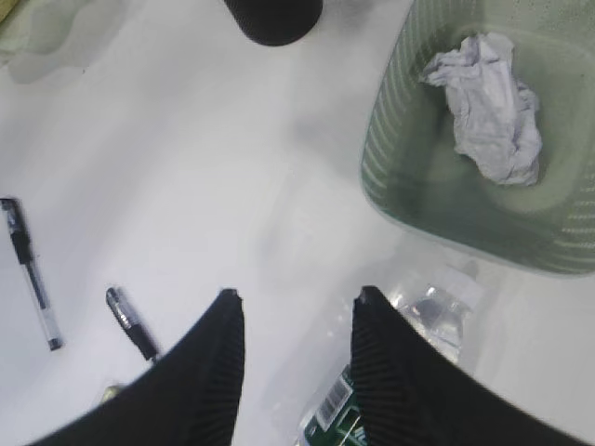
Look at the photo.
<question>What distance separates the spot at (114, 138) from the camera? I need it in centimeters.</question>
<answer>Roughly 42.2cm from the viewpoint.</answer>
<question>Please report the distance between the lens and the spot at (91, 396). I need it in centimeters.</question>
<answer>Looks like 38.0cm.</answer>
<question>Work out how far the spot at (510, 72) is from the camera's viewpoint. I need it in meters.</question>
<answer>Somewhere near 0.313m.</answer>
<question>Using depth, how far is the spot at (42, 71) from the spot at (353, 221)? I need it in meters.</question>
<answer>Around 0.346m, point to point.</answer>
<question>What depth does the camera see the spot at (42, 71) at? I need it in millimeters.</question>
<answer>Maybe 457mm.</answer>
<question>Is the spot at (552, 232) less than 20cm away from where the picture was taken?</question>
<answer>No.</answer>
